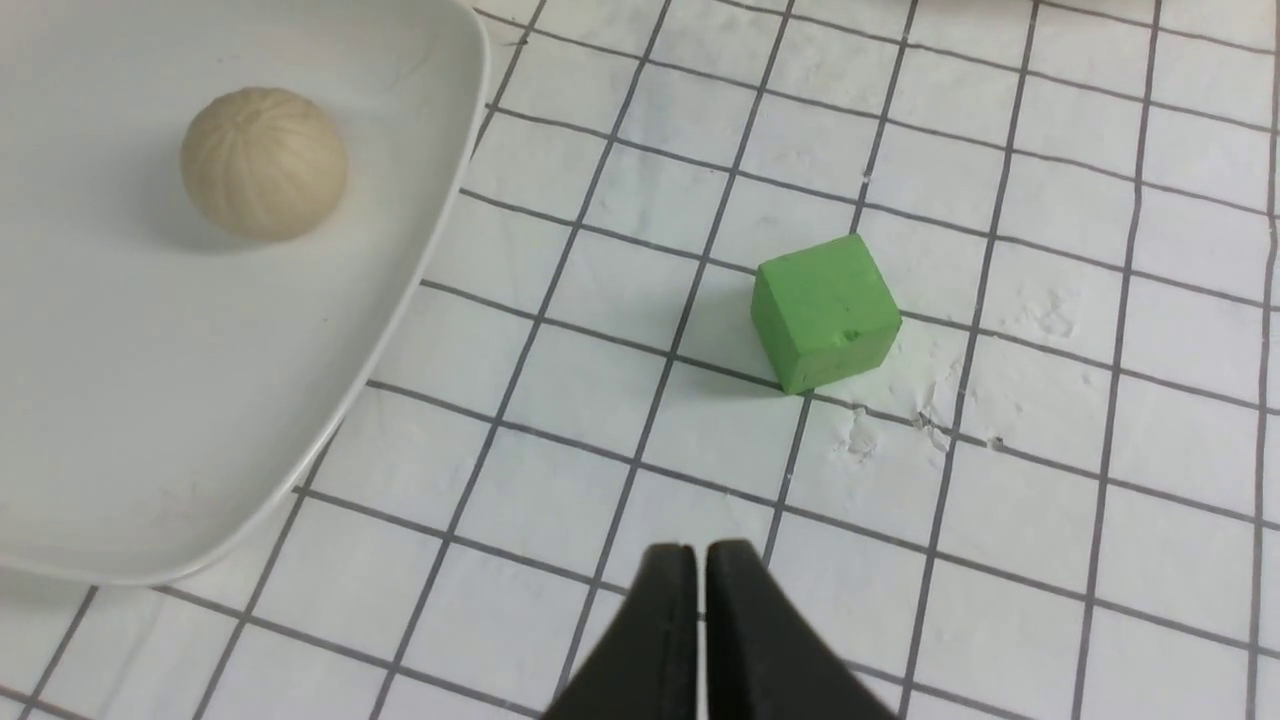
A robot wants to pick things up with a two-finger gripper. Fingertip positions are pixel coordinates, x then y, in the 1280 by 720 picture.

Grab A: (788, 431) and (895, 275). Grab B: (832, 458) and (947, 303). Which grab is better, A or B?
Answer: A

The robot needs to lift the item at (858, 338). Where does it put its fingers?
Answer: [[711, 320], [927, 344]]

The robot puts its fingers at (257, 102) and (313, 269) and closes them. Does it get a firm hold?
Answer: Yes

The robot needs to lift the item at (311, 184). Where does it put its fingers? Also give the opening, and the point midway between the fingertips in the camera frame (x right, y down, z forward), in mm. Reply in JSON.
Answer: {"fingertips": [[181, 239], [373, 129]], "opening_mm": 76, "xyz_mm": [-135, -69, 324]}

